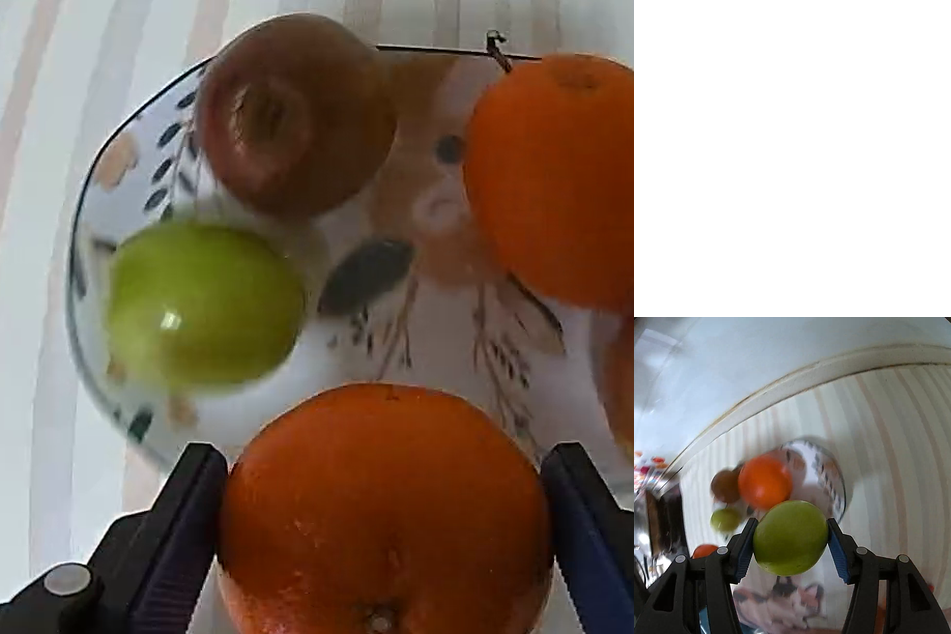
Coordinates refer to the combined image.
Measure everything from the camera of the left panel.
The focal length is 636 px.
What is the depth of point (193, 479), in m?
0.102
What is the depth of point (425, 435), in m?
0.100
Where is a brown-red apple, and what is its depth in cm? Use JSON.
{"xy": [296, 115], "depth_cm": 17.0}
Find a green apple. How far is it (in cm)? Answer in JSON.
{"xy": [203, 304], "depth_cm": 16.7}
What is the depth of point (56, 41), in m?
0.236
